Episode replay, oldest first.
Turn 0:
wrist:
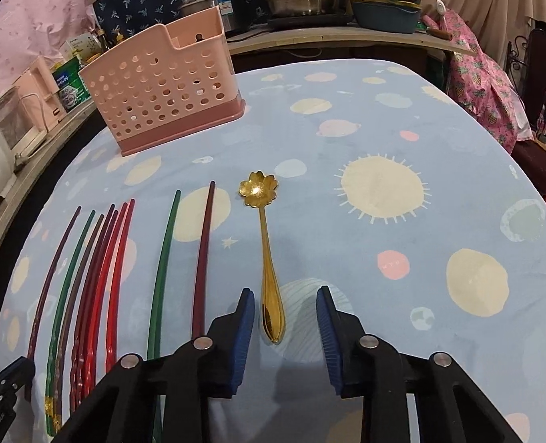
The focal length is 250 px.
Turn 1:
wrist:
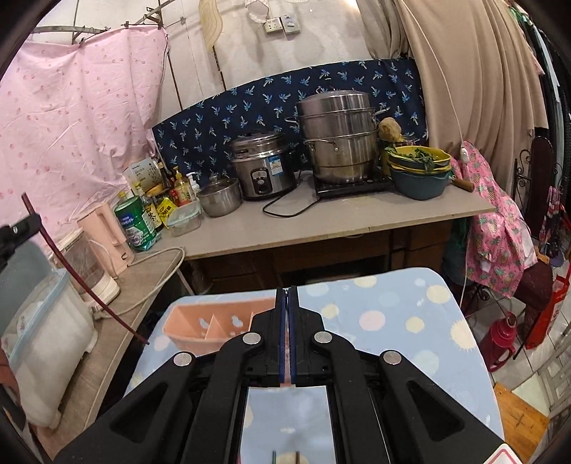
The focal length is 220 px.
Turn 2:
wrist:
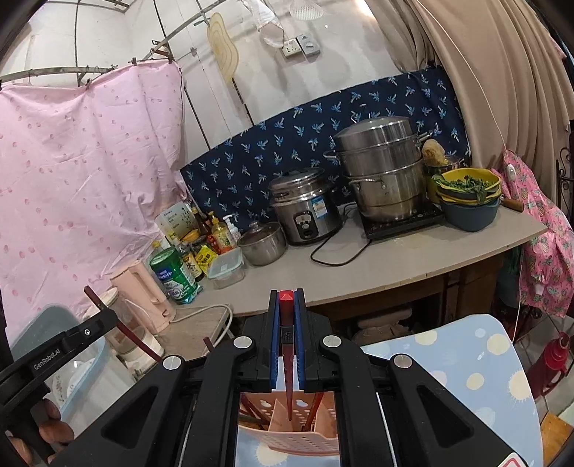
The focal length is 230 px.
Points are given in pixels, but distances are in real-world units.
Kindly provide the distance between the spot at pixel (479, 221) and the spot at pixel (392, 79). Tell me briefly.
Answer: Somewhere around 704 millimetres.
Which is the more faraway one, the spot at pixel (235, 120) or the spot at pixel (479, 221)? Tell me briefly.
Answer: The spot at pixel (235, 120) is deeper.
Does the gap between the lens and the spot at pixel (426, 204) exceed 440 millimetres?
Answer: yes
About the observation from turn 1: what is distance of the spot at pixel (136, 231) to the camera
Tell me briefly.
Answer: Roughly 724 millimetres from the viewpoint.
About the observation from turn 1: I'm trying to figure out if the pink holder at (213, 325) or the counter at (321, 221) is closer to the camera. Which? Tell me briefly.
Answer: The pink holder is the nearer one.
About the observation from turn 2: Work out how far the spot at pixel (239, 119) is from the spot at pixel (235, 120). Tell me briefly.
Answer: 26 millimetres
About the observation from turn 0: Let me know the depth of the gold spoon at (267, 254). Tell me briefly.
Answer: Its depth is about 149 millimetres.
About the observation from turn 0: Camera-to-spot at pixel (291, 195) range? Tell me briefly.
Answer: 176 millimetres.
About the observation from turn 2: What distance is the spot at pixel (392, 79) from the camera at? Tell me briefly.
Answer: I'd estimate 762 millimetres.
